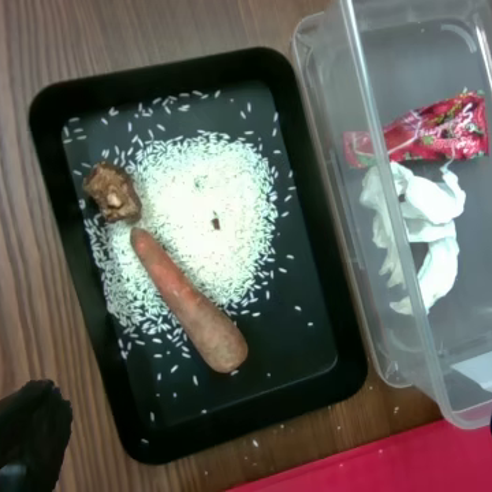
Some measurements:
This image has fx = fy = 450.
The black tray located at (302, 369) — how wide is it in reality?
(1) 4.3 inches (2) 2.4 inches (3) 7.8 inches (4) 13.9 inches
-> 3
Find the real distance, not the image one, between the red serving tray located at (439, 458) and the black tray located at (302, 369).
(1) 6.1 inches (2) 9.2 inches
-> 1
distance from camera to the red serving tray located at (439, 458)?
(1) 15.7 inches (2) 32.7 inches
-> 1
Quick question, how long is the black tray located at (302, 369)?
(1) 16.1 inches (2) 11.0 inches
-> 2
